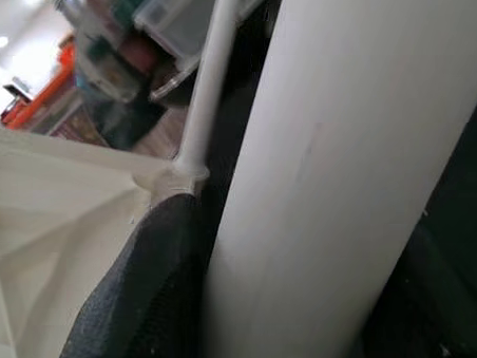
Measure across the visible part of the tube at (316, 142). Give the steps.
Physical span ≈ 3.0 cm
Opposite edges: (251, 109), (427, 198)
Apparent span = √((427 - 251)² + (198 - 109)²) = 197 px
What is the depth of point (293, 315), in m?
0.068
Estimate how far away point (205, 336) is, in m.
0.075
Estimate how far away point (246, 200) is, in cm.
6.7
